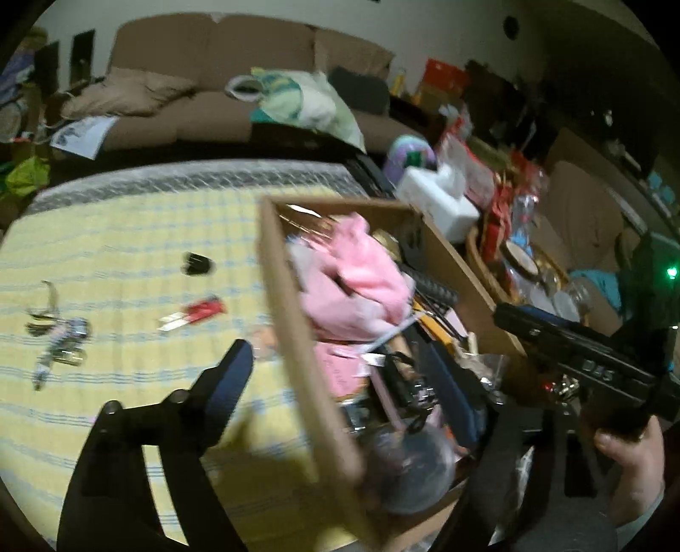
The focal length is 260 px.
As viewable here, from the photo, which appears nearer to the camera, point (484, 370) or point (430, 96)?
point (484, 370)

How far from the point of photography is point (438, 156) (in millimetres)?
571

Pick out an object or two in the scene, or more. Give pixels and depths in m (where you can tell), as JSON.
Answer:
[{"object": "black clip", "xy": [198, 263], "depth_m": 0.295}, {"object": "yellow checked tablecloth", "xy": [128, 238], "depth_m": 0.293}, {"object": "brown sofa", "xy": [204, 55]}, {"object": "pink cloth", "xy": [361, 272], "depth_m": 0.269}, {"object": "open cardboard box", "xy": [293, 323], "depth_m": 0.193}]

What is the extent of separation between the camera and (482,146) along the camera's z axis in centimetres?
50.7

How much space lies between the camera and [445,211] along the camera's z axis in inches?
18.08

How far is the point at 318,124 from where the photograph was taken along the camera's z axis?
0.886m

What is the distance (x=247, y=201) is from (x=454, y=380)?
427 mm

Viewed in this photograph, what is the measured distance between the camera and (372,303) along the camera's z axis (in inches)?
8.52

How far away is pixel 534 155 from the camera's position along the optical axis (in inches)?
82.16

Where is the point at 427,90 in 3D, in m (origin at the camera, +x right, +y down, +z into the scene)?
(0.670, -1.366, 1.513)

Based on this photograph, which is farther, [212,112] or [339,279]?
[212,112]

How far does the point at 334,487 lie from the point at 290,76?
1.349 meters

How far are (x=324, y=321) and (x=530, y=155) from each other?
320.2cm

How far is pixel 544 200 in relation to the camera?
4.005ft

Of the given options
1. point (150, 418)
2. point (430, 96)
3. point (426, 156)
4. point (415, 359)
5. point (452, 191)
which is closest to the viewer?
point (150, 418)

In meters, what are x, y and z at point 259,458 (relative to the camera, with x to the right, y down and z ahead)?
(-0.070, 0.163, 0.185)

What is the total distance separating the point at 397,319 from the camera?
226 millimetres

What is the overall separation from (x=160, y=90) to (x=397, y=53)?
1.685m
